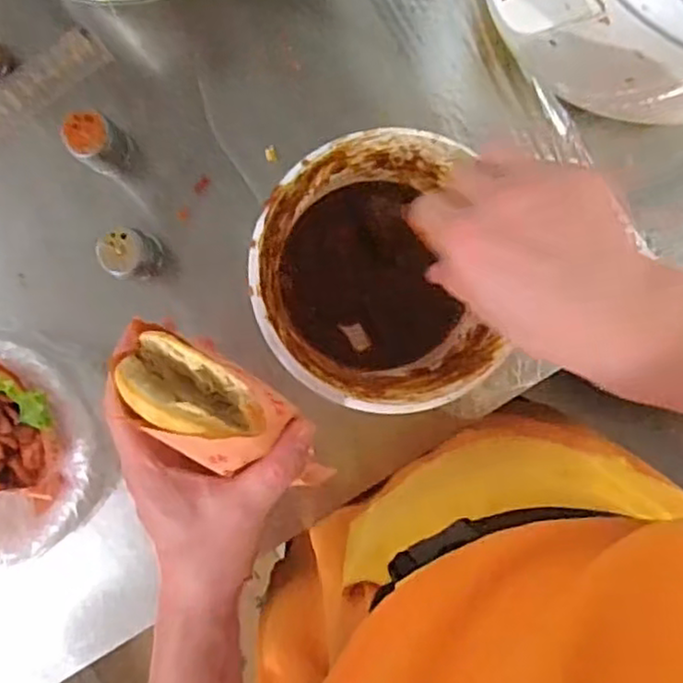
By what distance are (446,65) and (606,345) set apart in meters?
0.364

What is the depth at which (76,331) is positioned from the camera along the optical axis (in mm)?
611

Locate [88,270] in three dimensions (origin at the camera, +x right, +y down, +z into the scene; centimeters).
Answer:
(-23.1, -6.5, 60.3)

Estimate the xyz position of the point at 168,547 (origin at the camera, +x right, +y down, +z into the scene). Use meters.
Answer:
(-0.099, 0.116, 0.386)

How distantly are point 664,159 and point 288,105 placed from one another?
1.093 feet

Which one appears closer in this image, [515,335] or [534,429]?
[515,335]

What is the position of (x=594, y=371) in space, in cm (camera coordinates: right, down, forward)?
(11.7, 1.4, 34.4)

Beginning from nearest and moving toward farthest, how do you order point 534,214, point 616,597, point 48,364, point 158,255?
point 616,597 → point 534,214 → point 48,364 → point 158,255

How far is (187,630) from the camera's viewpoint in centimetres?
37.9

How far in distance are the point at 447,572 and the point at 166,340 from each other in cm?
18.7

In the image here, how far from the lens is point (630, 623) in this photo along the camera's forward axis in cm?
27.2

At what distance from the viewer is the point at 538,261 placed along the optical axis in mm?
343

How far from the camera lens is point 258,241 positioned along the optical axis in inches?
18.41

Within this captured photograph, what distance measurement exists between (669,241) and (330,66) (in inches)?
13.34

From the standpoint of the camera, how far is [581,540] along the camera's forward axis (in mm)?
324

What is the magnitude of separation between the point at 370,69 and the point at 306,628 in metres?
0.465

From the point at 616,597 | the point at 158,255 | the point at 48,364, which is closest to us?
the point at 616,597

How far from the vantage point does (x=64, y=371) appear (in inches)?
20.50

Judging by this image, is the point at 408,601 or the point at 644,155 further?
the point at 644,155

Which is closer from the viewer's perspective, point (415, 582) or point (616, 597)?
point (616, 597)

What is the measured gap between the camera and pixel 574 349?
13.56 inches

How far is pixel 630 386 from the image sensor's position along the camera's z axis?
34.1 cm

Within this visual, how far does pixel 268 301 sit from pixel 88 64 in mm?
296
